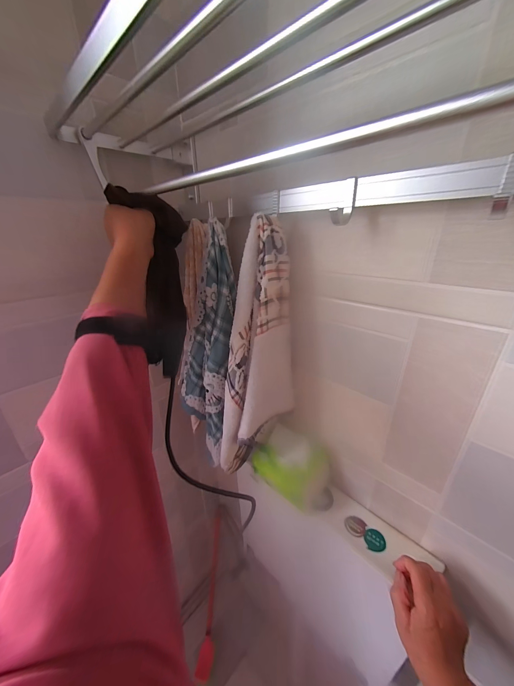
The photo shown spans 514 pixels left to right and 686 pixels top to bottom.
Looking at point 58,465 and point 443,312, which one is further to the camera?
point 443,312

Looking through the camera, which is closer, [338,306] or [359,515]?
[338,306]

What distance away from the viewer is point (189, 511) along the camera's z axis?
3.014 feet

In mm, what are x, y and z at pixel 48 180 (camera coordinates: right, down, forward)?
(-392, -305, 474)

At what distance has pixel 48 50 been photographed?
16.98 inches

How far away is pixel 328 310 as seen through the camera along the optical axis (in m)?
0.407

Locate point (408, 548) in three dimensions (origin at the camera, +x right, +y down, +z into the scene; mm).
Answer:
(255, 347, 425)

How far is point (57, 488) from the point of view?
0.537 ft

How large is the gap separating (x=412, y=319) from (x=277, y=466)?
0.366m

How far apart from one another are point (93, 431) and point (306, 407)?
1.244 feet

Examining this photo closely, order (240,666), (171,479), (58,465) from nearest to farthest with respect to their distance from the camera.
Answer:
1. (58,465)
2. (171,479)
3. (240,666)

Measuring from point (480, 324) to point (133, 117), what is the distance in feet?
2.114

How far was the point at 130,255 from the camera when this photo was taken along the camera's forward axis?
1.029ft

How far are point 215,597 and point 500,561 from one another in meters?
1.124

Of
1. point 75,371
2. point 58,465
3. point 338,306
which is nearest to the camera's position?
point 58,465

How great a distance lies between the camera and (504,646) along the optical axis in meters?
0.387

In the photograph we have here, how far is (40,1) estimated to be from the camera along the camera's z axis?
1.284 feet

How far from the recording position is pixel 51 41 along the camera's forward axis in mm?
427

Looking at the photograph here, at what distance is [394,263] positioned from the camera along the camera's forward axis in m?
0.325

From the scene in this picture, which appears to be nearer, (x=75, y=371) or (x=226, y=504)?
(x=75, y=371)

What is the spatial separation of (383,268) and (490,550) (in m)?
0.429

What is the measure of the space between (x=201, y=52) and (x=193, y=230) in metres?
0.331

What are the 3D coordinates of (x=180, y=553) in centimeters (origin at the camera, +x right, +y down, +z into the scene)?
(-27.6, 76.3, 91.2)
